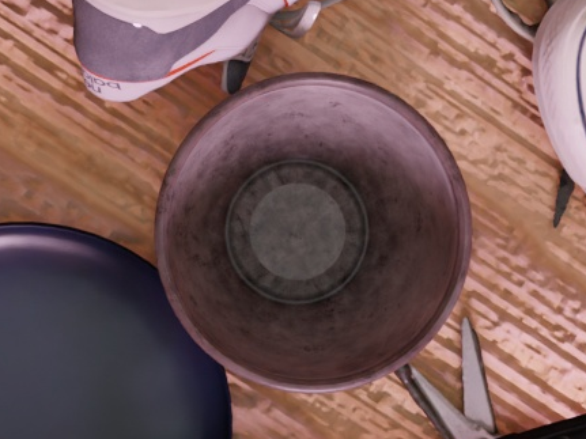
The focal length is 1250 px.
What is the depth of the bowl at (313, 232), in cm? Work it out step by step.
Edges: (313, 72), (313, 392)
Physical size ≈ 15.3 cm
Apparent size = 392 - 72 = 320 px
Depth = focal length * physical size / apparent size = 1250 * 15.3 / 320 = 59.8 cm
